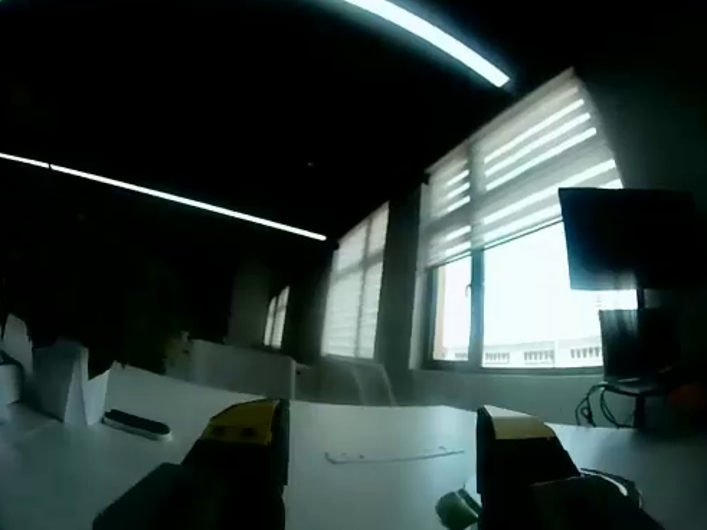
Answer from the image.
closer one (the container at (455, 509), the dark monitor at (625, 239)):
the container
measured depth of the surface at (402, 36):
1.59 meters
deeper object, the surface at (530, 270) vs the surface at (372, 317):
the surface at (372, 317)
